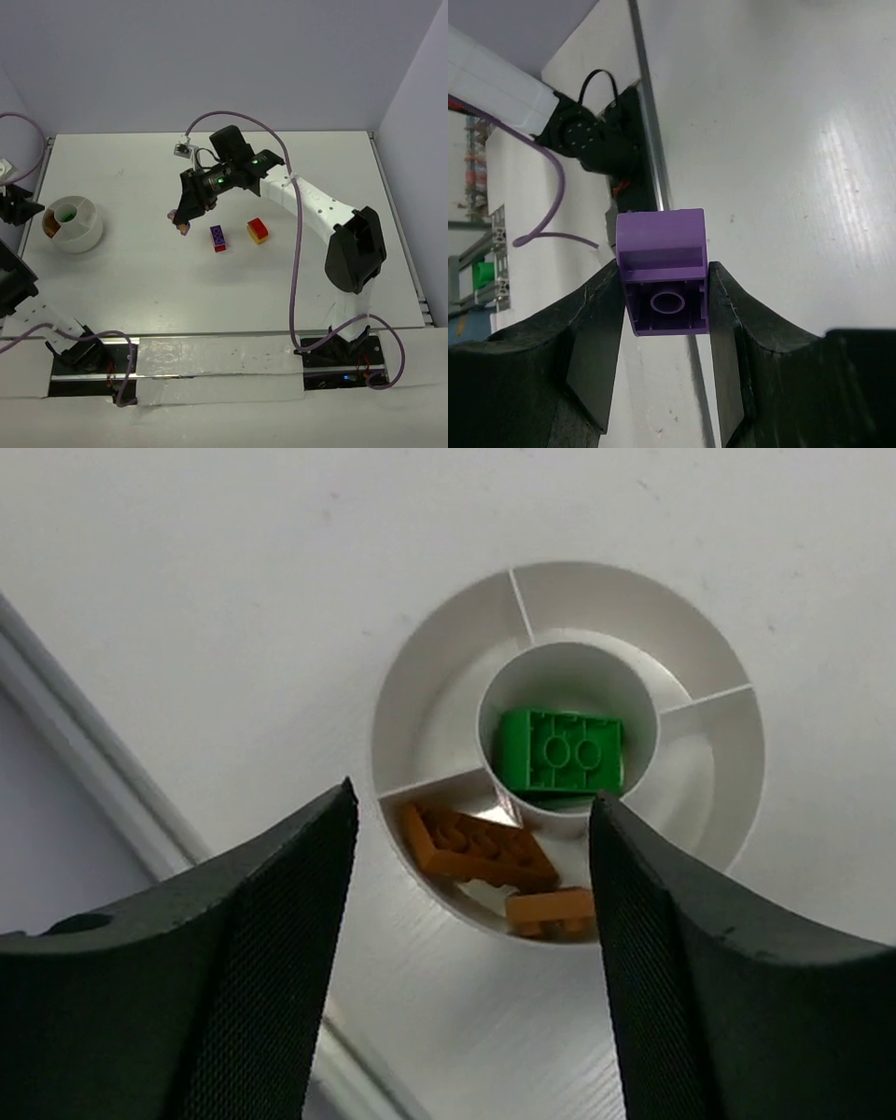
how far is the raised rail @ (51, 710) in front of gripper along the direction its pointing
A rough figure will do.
approx. 7 in
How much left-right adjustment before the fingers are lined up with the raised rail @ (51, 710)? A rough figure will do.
10 in to the left
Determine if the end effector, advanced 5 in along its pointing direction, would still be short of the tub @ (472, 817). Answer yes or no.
no
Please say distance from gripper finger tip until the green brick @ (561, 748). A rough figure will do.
approx. 5 in
